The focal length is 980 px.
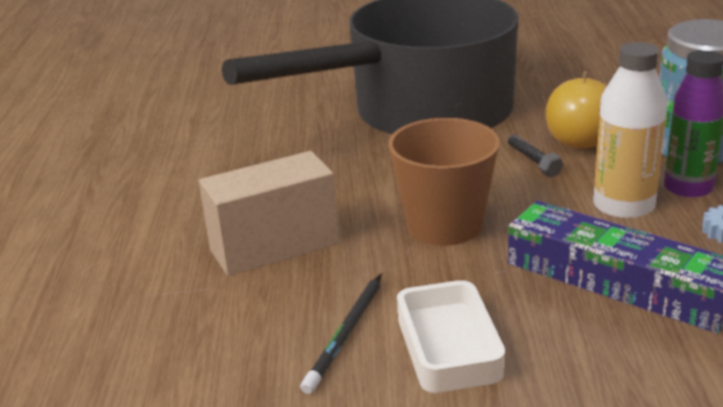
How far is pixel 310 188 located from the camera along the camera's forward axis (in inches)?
30.56

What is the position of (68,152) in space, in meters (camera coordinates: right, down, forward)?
(-0.288, -0.050, 0.989)

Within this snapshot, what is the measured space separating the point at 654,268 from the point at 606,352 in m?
0.071

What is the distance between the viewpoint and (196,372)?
2.225ft

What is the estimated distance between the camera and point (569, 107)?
0.901m

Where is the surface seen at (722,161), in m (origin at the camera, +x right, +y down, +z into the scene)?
(0.330, -0.039, 0.888)

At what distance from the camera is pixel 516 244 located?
757mm

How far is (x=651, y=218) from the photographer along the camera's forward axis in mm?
819

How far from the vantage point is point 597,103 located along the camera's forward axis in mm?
897

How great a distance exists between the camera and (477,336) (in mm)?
689

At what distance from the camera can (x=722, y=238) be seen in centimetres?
77.8

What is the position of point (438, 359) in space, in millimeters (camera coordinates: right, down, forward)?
(53, 107, 669)

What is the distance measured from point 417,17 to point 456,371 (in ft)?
1.769

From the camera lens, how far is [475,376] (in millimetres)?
643
